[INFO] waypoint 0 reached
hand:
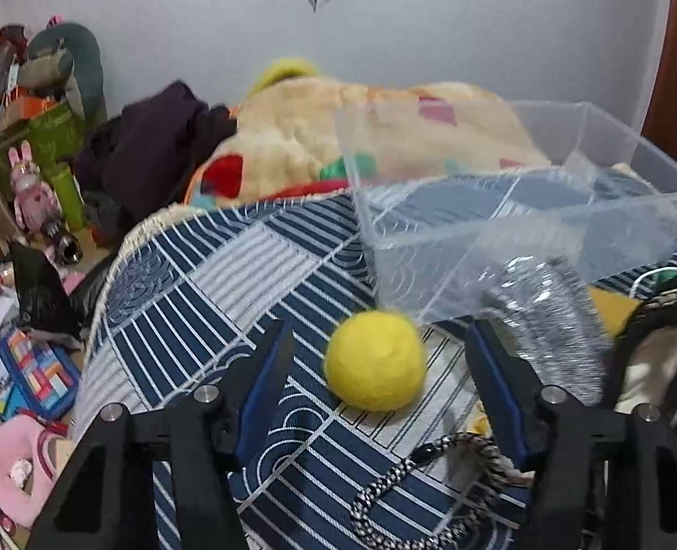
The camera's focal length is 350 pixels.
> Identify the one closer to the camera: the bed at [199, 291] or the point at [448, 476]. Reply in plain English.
Weighing the bed at [199, 291] against the point at [448, 476] for camera distance, the nearer is the point at [448, 476].
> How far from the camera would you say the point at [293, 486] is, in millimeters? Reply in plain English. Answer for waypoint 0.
The point at [293, 486] lies at roughly 139 mm from the camera.
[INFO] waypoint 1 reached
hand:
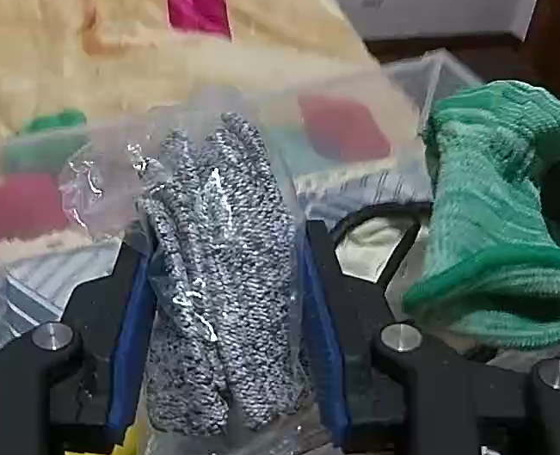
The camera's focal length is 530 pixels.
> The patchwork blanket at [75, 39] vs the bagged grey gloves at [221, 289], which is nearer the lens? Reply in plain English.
For the patchwork blanket at [75, 39] versus the bagged grey gloves at [221, 289], closer to the camera is the bagged grey gloves.
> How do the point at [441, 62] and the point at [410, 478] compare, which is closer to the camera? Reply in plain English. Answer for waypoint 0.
Of the point at [441, 62] and the point at [410, 478], nearest the camera position is the point at [410, 478].
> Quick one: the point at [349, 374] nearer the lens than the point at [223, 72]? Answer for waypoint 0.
Yes.
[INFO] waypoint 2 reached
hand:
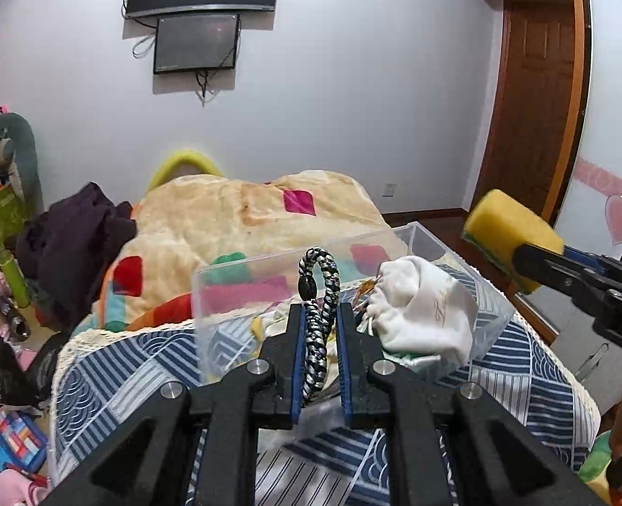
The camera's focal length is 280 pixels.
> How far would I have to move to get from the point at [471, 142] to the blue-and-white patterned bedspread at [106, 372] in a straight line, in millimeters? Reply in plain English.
distance from the point at [471, 142] to the blue-and-white patterned bedspread at [106, 372] is roughly 2484 mm
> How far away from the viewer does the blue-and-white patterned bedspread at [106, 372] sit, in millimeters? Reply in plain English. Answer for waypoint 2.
The camera sees the blue-and-white patterned bedspread at [106, 372] at a depth of 223 mm.
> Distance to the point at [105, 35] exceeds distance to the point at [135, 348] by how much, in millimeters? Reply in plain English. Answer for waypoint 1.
The distance from the camera to the point at [105, 35] minus the distance to the point at [135, 348] comes out to 483 mm.
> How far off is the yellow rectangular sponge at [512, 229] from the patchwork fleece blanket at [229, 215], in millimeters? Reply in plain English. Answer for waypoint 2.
The 3D distance between the patchwork fleece blanket at [229, 215] and the yellow rectangular sponge at [512, 229] comes to 621 mm.
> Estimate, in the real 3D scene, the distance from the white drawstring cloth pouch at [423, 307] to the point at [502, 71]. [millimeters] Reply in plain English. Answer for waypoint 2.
The vector from the white drawstring cloth pouch at [423, 307] to the point at [502, 71] has a length of 2382 mm.
